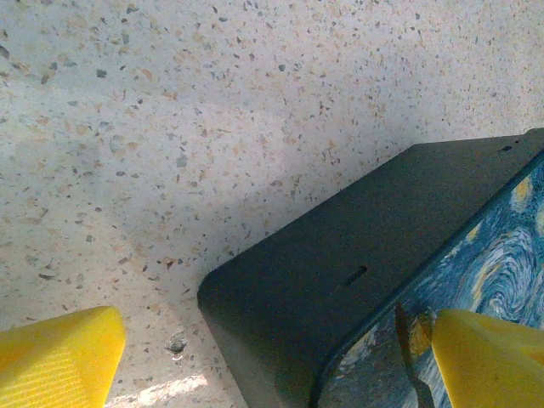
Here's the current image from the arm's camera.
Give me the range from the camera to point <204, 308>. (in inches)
5.0
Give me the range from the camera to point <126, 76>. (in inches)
4.5
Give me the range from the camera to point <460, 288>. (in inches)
3.9
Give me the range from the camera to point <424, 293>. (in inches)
3.5
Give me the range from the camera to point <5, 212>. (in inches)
3.9
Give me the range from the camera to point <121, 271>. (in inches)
4.6
